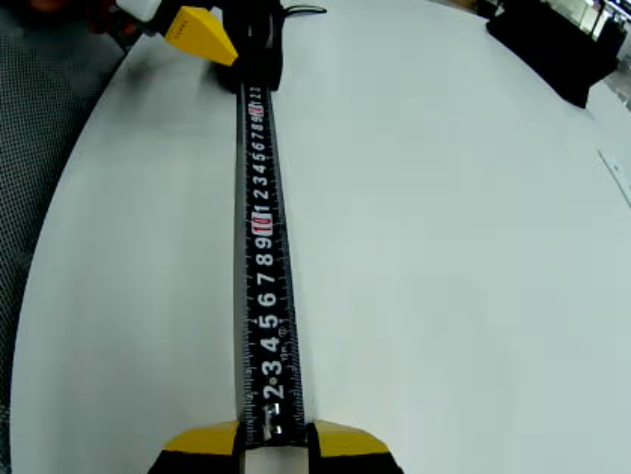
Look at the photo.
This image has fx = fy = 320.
Prompt: Please tell me whether pixel column 151, row 438 or the case near column 256, row 36 is farther from the camera.
Response: The case near column 256, row 36

Prompt: How far back from the lens is pixel column 307, row 69? (in cm) A rough figure will do.
Response: Roughly 27 cm

Prompt: Could you check if pixel column 179, row 116 is closer to the camera than 14 cm?
Response: No

Prompt: The case near column 256, row 36 to pixel column 315, row 227, how far? (in cm) A rough figure will do.
Response: Roughly 15 cm

Prompt: Tell me how far into the scene pixel column 288, row 309 sits, measured from the camera. (in cm) A rough figure will do.
Response: Roughly 14 cm

Prompt: Tell me the distance between the camera and pixel column 315, row 227. (in cm) A rough figure will do.
Response: Roughly 17 cm

